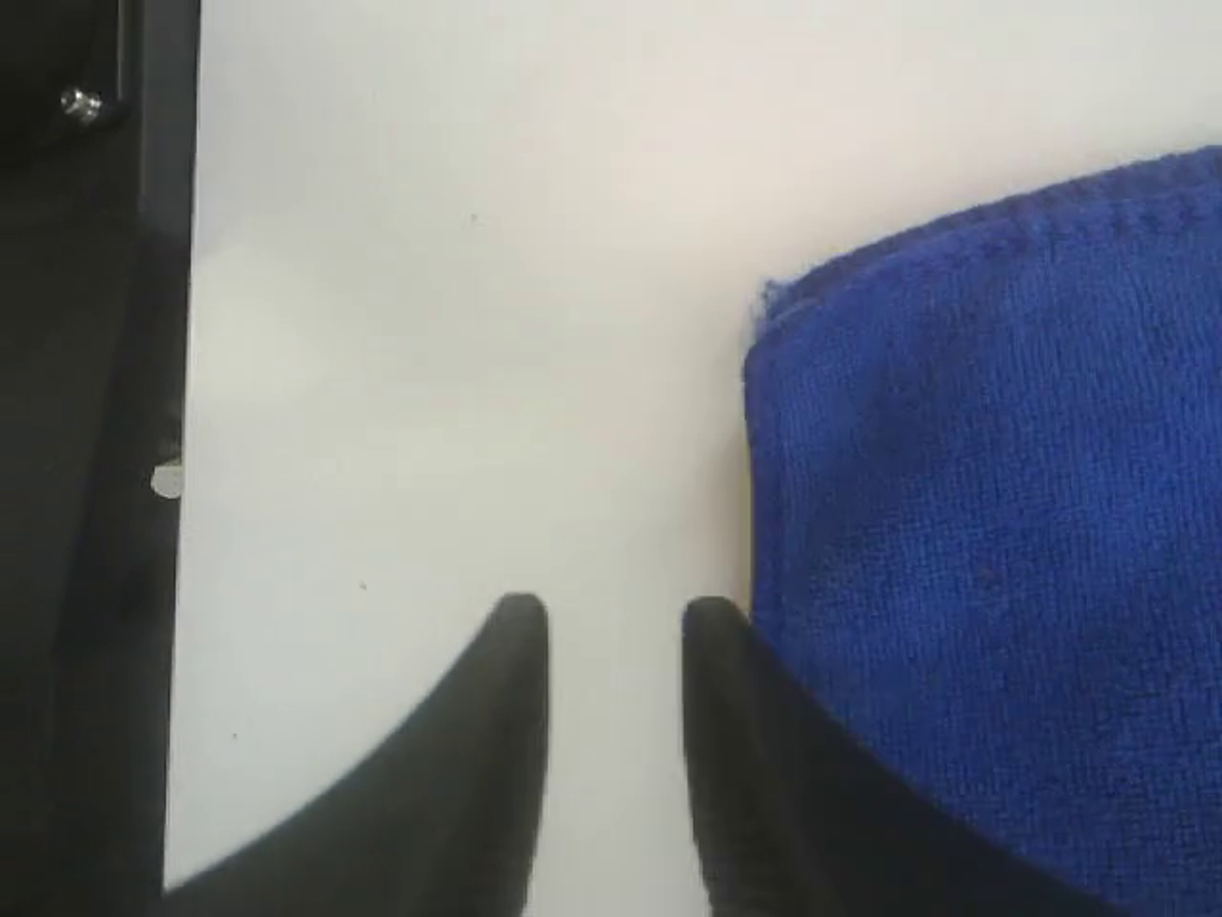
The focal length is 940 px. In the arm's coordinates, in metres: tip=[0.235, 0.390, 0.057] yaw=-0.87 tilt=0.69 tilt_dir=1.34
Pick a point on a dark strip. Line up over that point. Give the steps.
Dark strip: pixel (77, 480)
Spot straight below the gripper: (729, 662)
Offset right in the picture ≈ -0.184 m
Offset up in the picture ≈ 0.038 m
Picture right, in the arm's axes = (cos(yaw), sin(yaw)) = (cos(-0.87), sin(-0.87)) = (0.645, -0.764)
Picture up, in the arm's axes = (-sin(yaw), cos(yaw)) = (0.764, 0.645)
Move = offset right × picture right + offset up × picture up = -0.184 × (0.645, -0.764) + 0.038 × (0.764, 0.645) = (-0.090, 0.165) m
Target = tip + move = (0.235, 0.390) + (-0.090, 0.165) = (0.145, 0.555) m
Distance to move = √((-0.090)² + 0.165²) = 0.188 m
Lined up to begin with (within 0.02 m)? 0.188 ≥ 0.02, so no
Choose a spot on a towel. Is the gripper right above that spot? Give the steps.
Towel: pixel (993, 497)
Spot straight below the gripper: (729, 662)
Offset right in the picture ≈ 0.042 m
Offset up in the picture ≈ 0.027 m
Picture right, in the arm's axes = (cos(yaw), sin(yaw)) = (cos(-0.87), sin(-0.87)) = (0.645, -0.764)
Picture up, in the arm's axes = (-sin(yaw), cos(yaw)) = (0.764, 0.645)
Move = offset right × picture right + offset up × picture up = 0.042 × (0.645, -0.764) + 0.027 × (0.764, 0.645) = (0.048, -0.015) m
Target = tip + move = (0.235, 0.390) + (0.048, -0.015) = (0.283, 0.375) m
Distance to move = √(0.048² + (-0.015)²) = 0.050 m
Lined up (within 0.02 m)? 0.050 ≥ 0.02, so no
